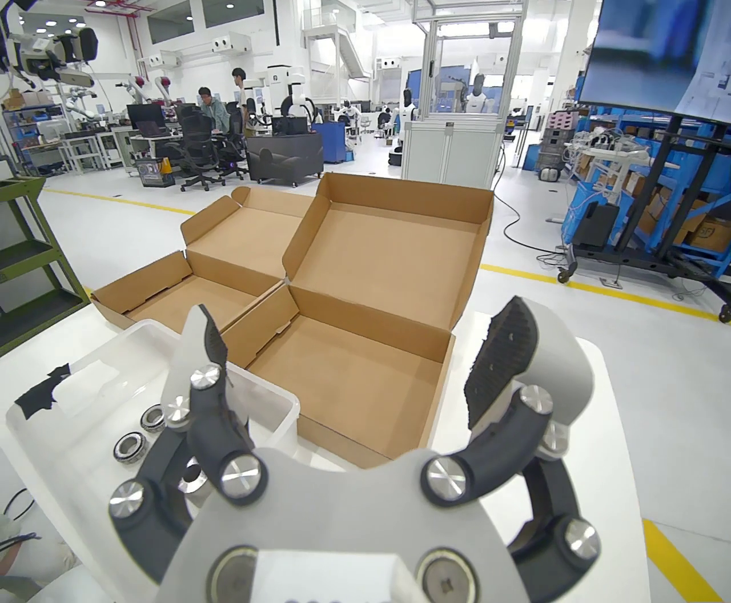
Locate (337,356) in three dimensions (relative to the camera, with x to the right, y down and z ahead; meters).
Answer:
(-0.033, 0.114, 0.462)

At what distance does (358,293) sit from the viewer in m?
0.476

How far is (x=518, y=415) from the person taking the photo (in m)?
0.069

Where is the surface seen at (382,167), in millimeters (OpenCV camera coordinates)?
(412, -1924, 4273)

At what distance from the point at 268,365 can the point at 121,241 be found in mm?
2461

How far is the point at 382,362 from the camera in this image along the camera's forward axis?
45.1cm

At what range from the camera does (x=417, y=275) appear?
0.462 m

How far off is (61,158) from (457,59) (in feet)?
18.866

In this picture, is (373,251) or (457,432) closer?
(457,432)

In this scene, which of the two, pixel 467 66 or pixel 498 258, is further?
pixel 467 66

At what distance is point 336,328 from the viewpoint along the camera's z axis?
514 millimetres

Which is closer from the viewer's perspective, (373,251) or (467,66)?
(373,251)

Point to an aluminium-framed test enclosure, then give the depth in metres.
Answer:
(451, 151), 2.537 metres

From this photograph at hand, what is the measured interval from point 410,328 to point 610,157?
2.195 meters

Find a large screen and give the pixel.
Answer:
(657, 51)

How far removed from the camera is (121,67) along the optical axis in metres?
4.880

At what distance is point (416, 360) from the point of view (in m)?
0.452

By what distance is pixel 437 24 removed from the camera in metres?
2.188

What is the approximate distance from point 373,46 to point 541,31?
2826 millimetres
